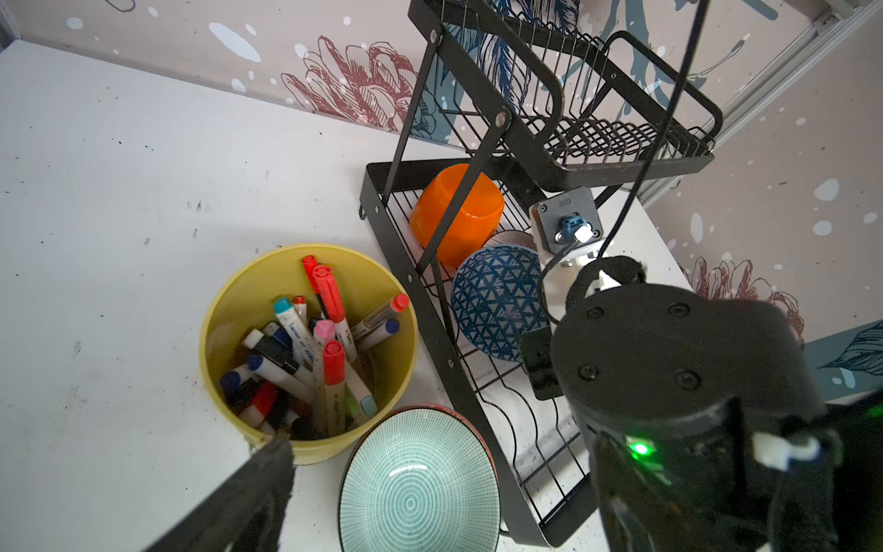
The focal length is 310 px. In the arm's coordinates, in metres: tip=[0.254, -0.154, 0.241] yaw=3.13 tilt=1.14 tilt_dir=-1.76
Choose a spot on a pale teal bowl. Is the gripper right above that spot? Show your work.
Pale teal bowl: pixel (415, 488)
Where the gripper would land: (352, 487)
Offset right in the picture ≈ 0.055 m
Offset up in the picture ≈ 0.002 m
Picture right, in the arm's axes = (cos(yaw), sin(yaw)) = (cos(3.13), sin(3.13)) = (-1.000, 0.012)
Picture up, in the arm's axes = (-sin(yaw), cos(yaw)) = (-0.012, -1.000)
Move = offset right × picture right + offset up × picture up = 0.055 × (-1.000, 0.012) + 0.002 × (-0.012, -1.000) = (-0.055, -0.001) m
New position = tip + move = (0.254, -0.154) + (-0.055, -0.001) = (0.199, -0.155) m
Length of the move = √((-0.055)² + (-0.001)²) = 0.055 m
Lined up (within 0.02 m)? 0.055 ≥ 0.02, so no
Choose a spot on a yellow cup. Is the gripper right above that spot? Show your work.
Yellow cup: pixel (249, 306)
Where the gripper would land: (352, 487)
Offset right in the picture ≈ -0.089 m
Offset up in the picture ≈ 0.090 m
Picture right, in the arm's axes = (cos(yaw), sin(yaw)) = (cos(3.13), sin(3.13)) = (-1.000, 0.012)
Picture up, in the arm's axes = (-sin(yaw), cos(yaw)) = (-0.012, -1.000)
Move = offset right × picture right + offset up × picture up = -0.089 × (-1.000, 0.012) + 0.090 × (-0.012, -1.000) = (0.088, -0.091) m
New position = tip + move = (0.254, -0.154) + (0.088, -0.091) = (0.342, -0.245) m
Length of the move = √(0.088² + (-0.091)²) = 0.127 m
Lined up (within 0.02 m)? 0.127 ≥ 0.02, so no
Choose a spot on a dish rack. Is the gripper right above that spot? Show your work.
Dish rack: pixel (430, 319)
Where the gripper would land: (352, 487)
Offset right in the picture ≈ 0.061 m
Offset up in the picture ≈ 0.142 m
Picture right, in the arm's axes = (cos(yaw), sin(yaw)) = (cos(3.13), sin(3.13)) = (-1.000, 0.012)
Picture up, in the arm's axes = (-sin(yaw), cos(yaw)) = (-0.012, -1.000)
Move = offset right × picture right + offset up × picture up = 0.061 × (-1.000, 0.012) + 0.142 × (-0.012, -1.000) = (-0.063, -0.141) m
New position = tip + move = (0.254, -0.154) + (-0.063, -0.141) = (0.191, -0.295) m
Length of the move = √((-0.063)² + (-0.141)²) = 0.154 m
Lined up (within 0.02 m)? 0.154 ≥ 0.02, so no
